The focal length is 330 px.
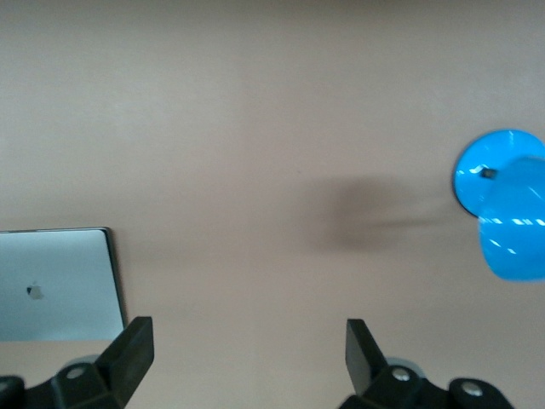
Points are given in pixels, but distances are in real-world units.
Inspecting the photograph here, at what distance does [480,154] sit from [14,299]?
0.827 metres

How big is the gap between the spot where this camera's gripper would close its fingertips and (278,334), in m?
0.456

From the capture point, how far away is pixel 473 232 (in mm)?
531

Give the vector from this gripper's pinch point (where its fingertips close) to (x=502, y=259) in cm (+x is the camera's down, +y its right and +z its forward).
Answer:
(-1.1, 21.8, 13.3)

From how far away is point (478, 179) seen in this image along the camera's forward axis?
50.3cm

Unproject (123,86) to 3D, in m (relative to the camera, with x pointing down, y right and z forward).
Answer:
(-0.187, -0.238, 0.514)

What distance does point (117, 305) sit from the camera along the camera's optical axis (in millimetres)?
583

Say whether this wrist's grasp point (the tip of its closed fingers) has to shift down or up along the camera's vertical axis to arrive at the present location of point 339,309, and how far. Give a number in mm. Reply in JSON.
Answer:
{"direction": "down", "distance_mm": 121}

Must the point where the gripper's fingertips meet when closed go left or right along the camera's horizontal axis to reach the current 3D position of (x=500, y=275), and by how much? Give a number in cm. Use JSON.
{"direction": "right", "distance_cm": 22.2}

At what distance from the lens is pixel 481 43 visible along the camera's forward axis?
474 millimetres

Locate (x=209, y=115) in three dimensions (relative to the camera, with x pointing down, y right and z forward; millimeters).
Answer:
(-142, -103, 516)

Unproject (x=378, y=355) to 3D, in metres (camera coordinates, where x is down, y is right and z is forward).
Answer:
(0.053, 0.037, 0.116)

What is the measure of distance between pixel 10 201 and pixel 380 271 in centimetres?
64.4

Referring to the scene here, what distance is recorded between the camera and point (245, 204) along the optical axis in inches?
21.34

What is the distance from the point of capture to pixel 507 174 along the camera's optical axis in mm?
295

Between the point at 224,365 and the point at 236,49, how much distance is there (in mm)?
543

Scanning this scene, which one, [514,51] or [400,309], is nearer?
[514,51]

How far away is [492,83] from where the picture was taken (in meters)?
0.484

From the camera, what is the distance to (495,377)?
1.909 feet

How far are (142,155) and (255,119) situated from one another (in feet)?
0.636

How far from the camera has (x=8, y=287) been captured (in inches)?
23.12

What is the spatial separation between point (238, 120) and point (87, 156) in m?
0.260

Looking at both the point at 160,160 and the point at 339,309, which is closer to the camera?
the point at 160,160

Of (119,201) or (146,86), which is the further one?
(119,201)

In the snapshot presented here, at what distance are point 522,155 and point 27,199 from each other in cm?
80.3
